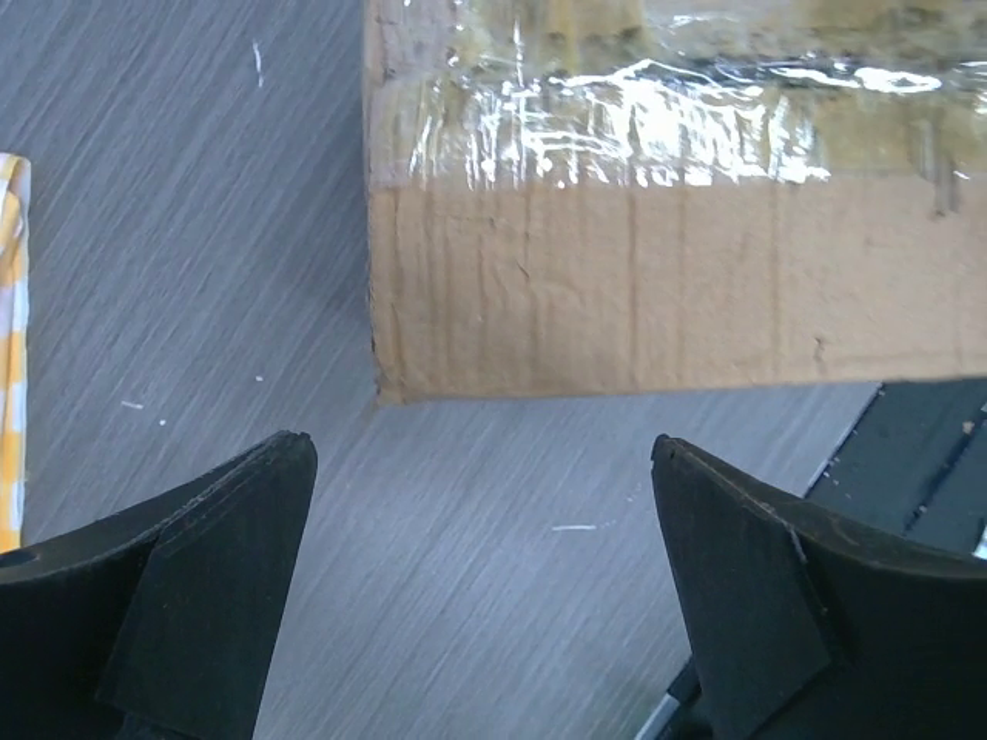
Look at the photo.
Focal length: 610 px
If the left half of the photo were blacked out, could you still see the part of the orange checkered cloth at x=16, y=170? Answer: No
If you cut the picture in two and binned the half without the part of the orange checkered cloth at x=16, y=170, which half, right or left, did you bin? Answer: Right
